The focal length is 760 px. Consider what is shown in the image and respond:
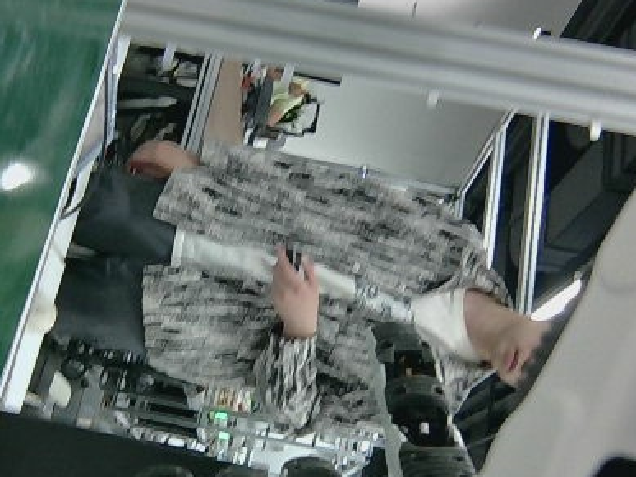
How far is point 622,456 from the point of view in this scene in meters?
0.071

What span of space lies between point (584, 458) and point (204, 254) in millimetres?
1334

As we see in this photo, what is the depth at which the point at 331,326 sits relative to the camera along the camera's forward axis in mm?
1448

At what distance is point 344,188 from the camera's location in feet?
5.033

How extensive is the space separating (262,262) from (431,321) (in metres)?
0.362

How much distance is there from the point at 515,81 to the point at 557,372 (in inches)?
25.55

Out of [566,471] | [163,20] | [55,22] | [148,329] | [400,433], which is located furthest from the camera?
[148,329]

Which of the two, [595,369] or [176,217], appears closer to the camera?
[595,369]

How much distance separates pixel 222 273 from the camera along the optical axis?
4.583 feet

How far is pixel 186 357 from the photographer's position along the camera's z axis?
55.57 inches

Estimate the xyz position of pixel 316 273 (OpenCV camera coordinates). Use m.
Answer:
(-0.003, 0.064, 1.370)

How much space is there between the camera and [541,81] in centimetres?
69.6

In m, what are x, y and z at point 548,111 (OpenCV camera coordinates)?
(0.203, -0.112, 0.703)

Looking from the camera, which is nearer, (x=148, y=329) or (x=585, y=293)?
(x=585, y=293)

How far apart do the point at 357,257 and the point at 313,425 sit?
340 mm

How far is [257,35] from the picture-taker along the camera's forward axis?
0.673 metres

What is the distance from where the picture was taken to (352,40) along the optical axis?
26.60 inches

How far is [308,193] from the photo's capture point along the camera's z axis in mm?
1504

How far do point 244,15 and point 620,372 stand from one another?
639 mm

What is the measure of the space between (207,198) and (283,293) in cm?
24.9

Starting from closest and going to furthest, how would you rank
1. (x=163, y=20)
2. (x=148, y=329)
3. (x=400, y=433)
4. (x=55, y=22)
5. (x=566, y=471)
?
(x=566, y=471)
(x=400, y=433)
(x=55, y=22)
(x=163, y=20)
(x=148, y=329)

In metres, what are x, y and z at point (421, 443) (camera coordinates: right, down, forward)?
(0.027, 0.053, 0.197)

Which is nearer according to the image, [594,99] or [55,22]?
[55,22]
